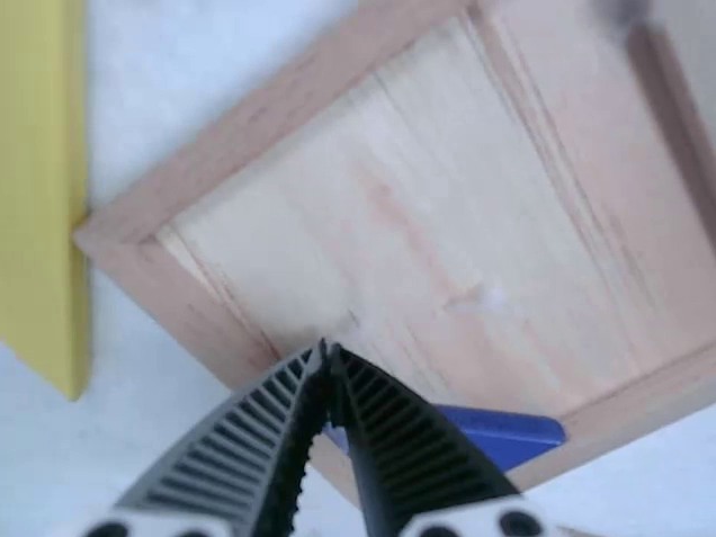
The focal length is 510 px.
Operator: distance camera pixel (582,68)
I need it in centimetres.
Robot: It's 9.6 centimetres away.
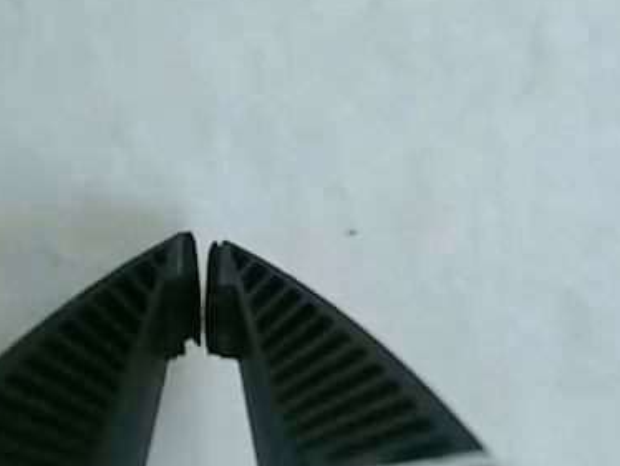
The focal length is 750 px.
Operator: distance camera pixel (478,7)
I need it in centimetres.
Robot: It's 16.3 centimetres away.
